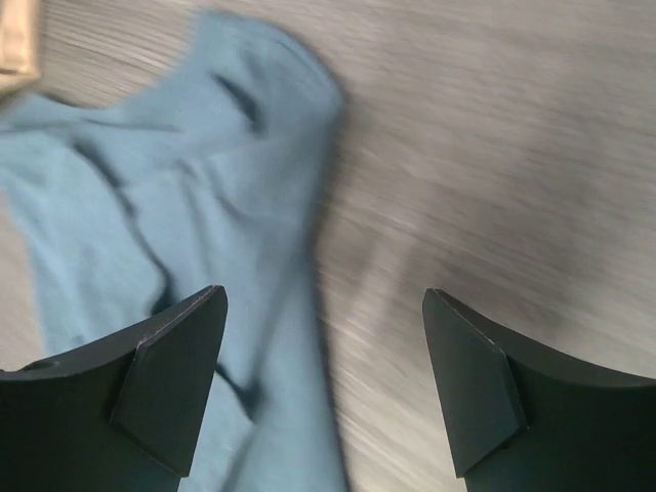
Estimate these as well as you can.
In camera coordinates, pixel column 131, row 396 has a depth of 80 mm.
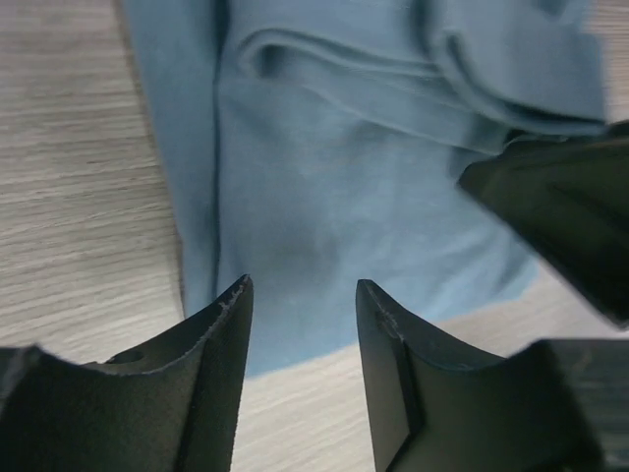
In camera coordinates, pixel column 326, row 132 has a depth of 165 mm.
